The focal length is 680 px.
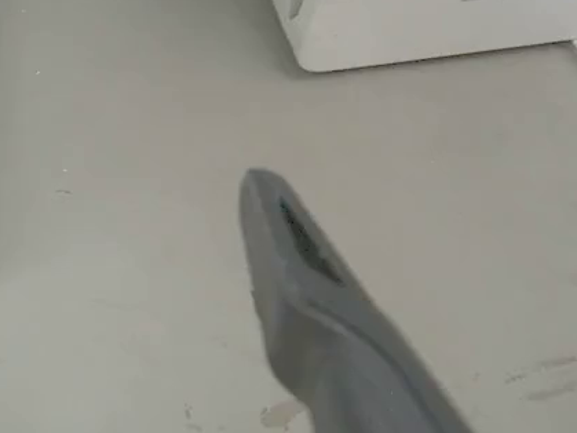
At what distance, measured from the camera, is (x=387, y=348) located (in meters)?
0.089

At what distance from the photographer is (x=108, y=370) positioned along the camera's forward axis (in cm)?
48.6

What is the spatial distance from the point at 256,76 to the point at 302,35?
6.8 cm

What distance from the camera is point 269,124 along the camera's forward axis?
630 mm

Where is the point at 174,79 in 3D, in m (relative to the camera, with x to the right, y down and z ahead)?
(-0.108, -0.134, 0.655)

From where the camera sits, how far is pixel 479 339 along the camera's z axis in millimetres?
536

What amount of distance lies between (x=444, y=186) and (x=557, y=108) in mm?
138

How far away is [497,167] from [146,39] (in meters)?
0.345

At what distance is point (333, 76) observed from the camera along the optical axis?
670 millimetres

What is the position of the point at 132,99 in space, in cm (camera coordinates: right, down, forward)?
(-14.5, -11.2, 63.6)

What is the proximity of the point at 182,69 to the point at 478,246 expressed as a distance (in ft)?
0.992

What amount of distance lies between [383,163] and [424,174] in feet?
0.109

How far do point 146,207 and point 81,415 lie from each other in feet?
0.591

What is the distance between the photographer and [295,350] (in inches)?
3.80

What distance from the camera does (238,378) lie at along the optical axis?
497mm

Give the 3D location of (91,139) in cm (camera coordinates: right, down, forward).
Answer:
(-17.7, -7.0, 60.3)

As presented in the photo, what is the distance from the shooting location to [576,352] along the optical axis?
1.766 feet

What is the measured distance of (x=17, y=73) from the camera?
0.645m
